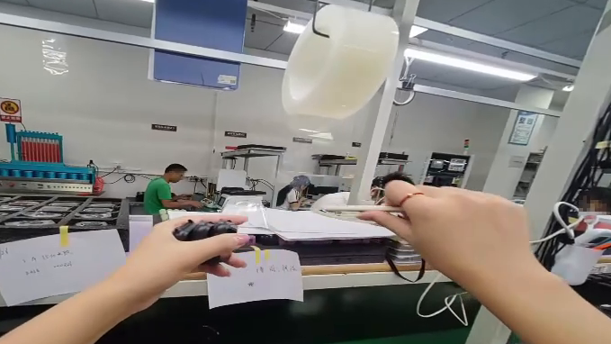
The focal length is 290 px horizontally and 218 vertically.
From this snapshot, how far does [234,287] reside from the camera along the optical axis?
35.1 centimetres

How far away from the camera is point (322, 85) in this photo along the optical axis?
0.981 feet

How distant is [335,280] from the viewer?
0.467m

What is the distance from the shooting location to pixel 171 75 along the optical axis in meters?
0.721

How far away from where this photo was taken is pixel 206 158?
10.858ft

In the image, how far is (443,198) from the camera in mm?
262

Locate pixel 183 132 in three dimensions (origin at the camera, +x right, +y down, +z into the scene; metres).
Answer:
(-1.355, -0.615, 3.208)

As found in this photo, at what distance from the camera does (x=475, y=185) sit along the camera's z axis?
16.888 ft

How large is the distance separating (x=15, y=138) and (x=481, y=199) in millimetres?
3520

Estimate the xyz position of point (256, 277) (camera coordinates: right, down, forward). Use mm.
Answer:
(-61, 190, 369)

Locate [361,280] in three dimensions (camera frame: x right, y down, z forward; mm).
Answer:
(94, 237, 483)

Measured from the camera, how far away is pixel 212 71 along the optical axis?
30.18 inches

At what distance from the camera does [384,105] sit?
0.974 metres
